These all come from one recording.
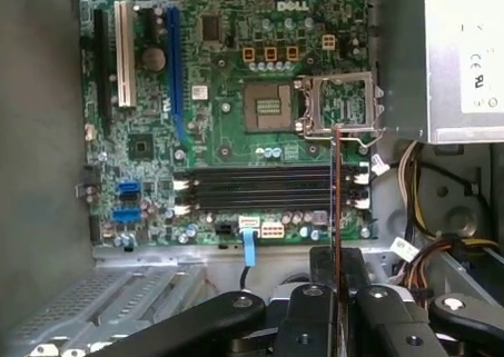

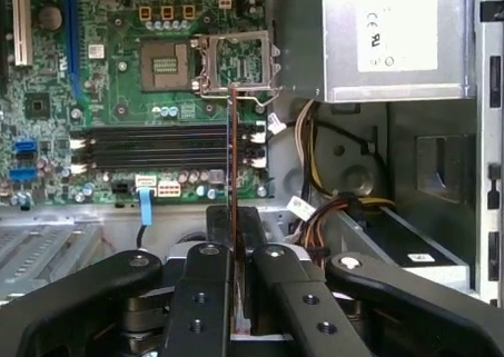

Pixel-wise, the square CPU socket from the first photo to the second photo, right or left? Left
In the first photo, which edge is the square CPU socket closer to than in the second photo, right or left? Right
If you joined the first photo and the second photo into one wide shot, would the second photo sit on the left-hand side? No
